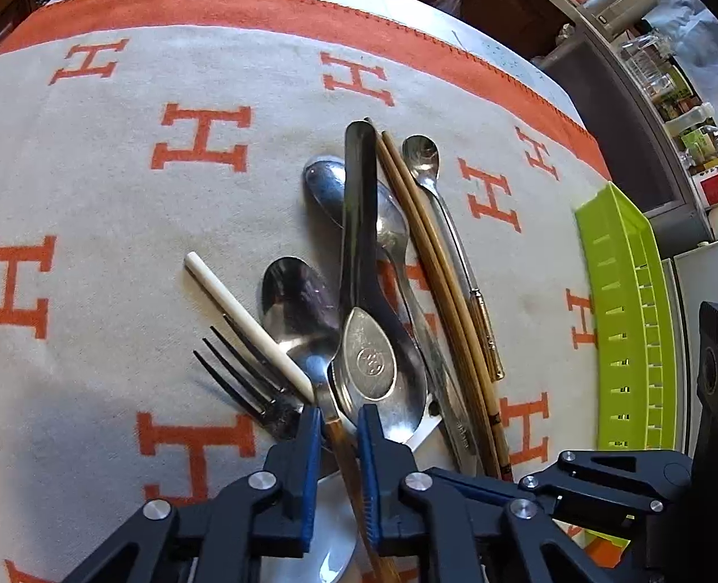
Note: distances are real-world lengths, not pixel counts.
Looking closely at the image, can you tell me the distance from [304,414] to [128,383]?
6.7cm

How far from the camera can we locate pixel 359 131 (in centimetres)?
11.6

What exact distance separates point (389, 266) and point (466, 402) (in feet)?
0.251

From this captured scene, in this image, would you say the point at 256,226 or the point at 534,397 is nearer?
the point at 256,226

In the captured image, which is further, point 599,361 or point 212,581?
point 599,361

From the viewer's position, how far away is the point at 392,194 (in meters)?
0.170

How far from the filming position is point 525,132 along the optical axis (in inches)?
10.29

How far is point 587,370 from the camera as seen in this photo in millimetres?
213

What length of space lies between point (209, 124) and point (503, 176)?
19.1cm

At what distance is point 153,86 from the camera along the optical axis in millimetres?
136

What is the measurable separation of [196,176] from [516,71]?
397mm

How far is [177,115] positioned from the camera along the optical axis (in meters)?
0.137

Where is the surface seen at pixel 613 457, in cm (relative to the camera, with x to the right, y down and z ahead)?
(12.3, 7.2, 11.3)

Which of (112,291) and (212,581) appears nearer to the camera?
(212,581)

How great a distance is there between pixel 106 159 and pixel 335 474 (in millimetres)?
172

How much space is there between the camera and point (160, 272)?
11.8 cm

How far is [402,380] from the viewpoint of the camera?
0.141 metres

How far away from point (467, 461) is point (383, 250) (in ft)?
0.359

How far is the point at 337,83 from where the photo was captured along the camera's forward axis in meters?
0.183

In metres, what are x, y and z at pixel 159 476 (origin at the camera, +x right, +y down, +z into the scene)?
(-0.073, 0.067, 0.097)

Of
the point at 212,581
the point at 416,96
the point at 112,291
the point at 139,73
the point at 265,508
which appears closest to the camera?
the point at 212,581

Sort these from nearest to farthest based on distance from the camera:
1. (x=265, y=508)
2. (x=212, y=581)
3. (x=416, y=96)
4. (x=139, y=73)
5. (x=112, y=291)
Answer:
1. (x=212, y=581)
2. (x=265, y=508)
3. (x=112, y=291)
4. (x=139, y=73)
5. (x=416, y=96)

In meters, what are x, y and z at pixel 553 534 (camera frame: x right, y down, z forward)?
(0.045, 0.052, 0.052)
